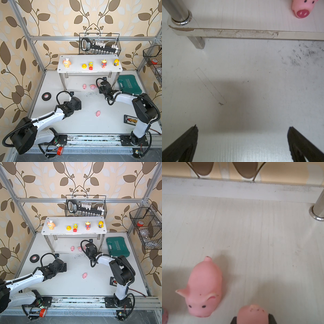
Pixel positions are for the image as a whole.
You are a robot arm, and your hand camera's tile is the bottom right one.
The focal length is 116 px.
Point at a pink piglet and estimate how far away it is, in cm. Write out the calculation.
Pixel: (204, 291)
Opposite edges: (189, 277), (220, 301)
Apparent size = sqrt((220 - 189)**2 + (301 - 277)**2) = 39 px
True size ~ 3.6 cm
Distance from the camera = focal length * true size / apparent size = 116 * 3.6 / 39 = 10.7 cm
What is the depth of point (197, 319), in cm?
11.8
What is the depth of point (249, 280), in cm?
13.6
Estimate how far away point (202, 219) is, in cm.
17.8
